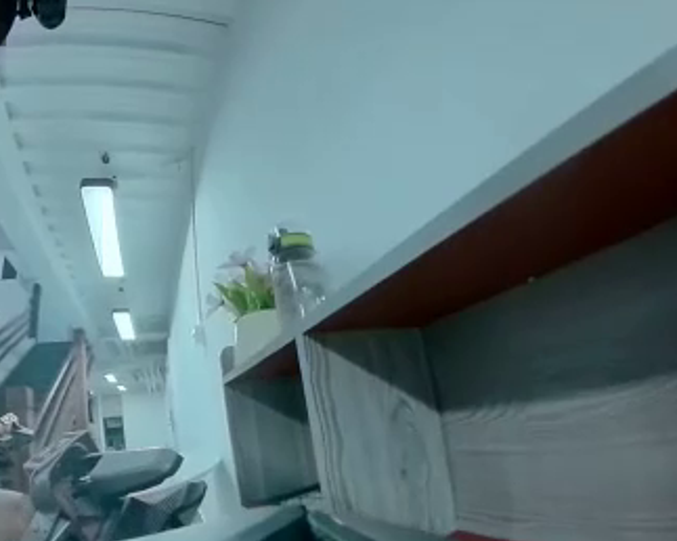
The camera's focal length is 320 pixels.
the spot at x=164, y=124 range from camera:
1.676 m
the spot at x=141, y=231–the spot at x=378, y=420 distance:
2.746 m
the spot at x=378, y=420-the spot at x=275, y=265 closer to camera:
the spot at x=378, y=420
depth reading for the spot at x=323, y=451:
0.200 m
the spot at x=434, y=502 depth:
0.226 m
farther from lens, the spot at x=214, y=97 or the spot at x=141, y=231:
the spot at x=141, y=231
